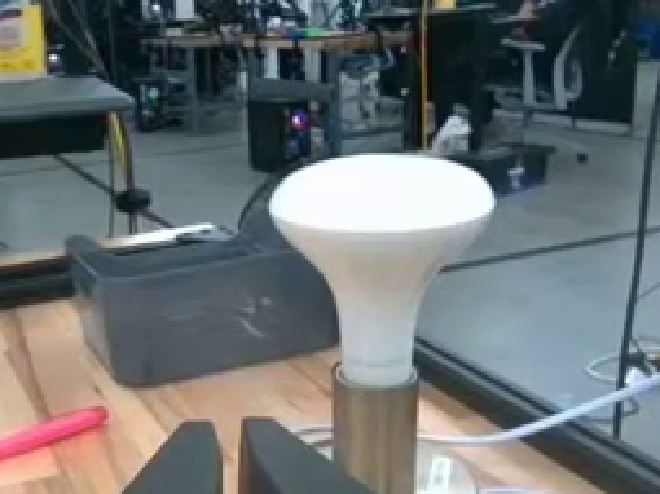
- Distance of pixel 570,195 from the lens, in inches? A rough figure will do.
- About 188 in
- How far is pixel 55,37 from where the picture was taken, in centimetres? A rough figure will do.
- About 141 cm
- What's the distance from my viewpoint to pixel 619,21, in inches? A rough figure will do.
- About 201 in
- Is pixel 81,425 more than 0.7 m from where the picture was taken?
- No
